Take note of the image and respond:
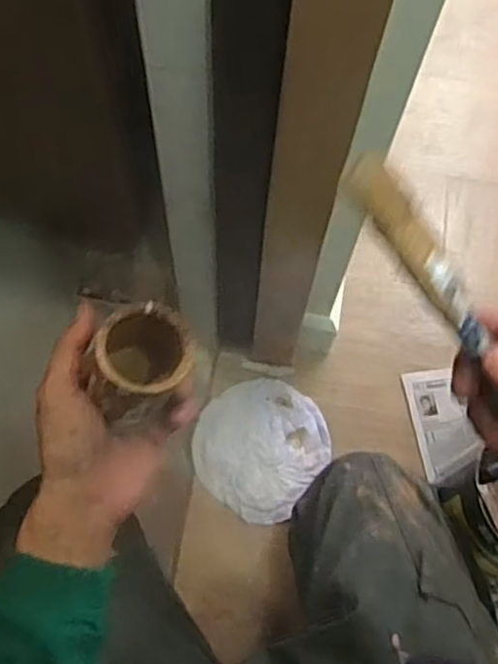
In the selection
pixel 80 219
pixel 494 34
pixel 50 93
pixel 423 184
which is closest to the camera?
pixel 50 93

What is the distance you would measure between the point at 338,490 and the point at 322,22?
22.16 inches

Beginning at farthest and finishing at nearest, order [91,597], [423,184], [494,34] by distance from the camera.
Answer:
[494,34]
[423,184]
[91,597]

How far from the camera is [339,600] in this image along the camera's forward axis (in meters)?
0.672

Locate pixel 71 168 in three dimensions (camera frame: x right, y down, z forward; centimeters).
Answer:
(-22.0, -20.3, 83.3)

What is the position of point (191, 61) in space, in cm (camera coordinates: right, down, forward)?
(-4.2, -19.6, 48.4)

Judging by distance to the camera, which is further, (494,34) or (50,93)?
(494,34)

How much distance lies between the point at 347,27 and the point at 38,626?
39.6cm

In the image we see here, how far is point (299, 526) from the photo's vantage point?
83.8 centimetres

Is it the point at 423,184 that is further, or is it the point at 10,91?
the point at 423,184

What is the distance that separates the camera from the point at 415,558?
67.8 centimetres

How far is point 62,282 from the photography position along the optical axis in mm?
1033

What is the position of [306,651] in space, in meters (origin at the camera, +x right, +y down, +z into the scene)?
(0.051, 0.284, 0.620)

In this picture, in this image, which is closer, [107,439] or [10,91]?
[107,439]

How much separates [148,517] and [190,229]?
43.1 cm

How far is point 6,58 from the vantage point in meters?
0.708

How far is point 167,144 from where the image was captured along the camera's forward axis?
590 millimetres

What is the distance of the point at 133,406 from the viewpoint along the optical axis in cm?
41.3

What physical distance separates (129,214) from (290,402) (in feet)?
1.135

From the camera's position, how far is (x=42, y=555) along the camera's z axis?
40.5cm

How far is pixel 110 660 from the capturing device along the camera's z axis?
0.608 metres

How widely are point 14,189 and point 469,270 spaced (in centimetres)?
68.9

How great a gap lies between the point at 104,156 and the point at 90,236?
0.180 metres
